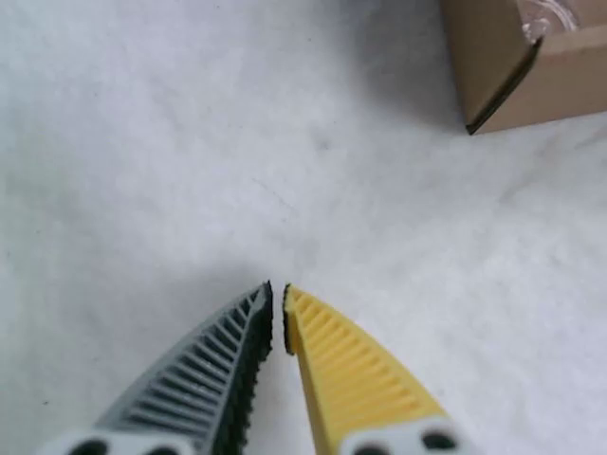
Depth reading at the spot at pixel (190, 228)?
a. 18 cm b. 11 cm c. 7 cm
a
Seen from the camera, which is farther off, the spot at pixel (133, 14) or the spot at pixel (476, 318)?
a. the spot at pixel (476, 318) b. the spot at pixel (133, 14)
b
I'd like the distance from the camera to the spot at pixel (524, 180).
a. 4 cm b. 16 cm c. 8 cm
b
What is the distance between the spot at pixel (153, 352) and the spot at pixel (476, 318), measured point to point?
a. 13 cm b. 3 cm c. 8 cm d. 5 cm
a
What's the camera depth reading for the spot at pixel (76, 312)?
a. 53 cm b. 37 cm c. 26 cm d. 18 cm
d
Distance, the spot at pixel (524, 180) to the spot at pixel (133, 14)?
a. 52 cm b. 11 cm c. 31 cm d. 19 cm
d
Depth of the spot at pixel (153, 352) from the viewer?
a. 25 cm b. 17 cm
b
